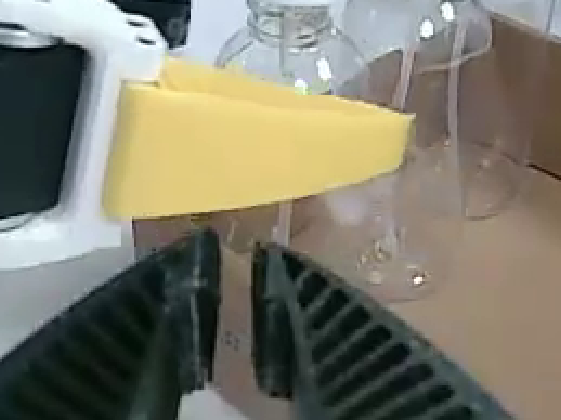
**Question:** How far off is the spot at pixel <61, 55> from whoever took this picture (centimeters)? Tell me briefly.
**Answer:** The spot at pixel <61, 55> sits 17.0 cm from the camera.

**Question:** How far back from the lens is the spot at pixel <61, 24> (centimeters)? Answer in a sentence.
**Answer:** In camera coordinates, the spot at pixel <61, 24> has a depth of 16.6 cm.

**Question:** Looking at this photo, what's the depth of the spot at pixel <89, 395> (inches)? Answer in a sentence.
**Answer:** From where the picture was taken, the spot at pixel <89, 395> is about 4.2 in away.

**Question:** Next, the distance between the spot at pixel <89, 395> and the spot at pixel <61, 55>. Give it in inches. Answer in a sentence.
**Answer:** Taking depth into account, the spot at pixel <89, 395> and the spot at pixel <61, 55> are 3.2 in apart.

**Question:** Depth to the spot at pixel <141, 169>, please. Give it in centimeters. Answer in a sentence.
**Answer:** Relative to the camera, the spot at pixel <141, 169> sits at a depth of 18.3 cm.

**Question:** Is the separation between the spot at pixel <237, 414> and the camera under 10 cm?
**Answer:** No

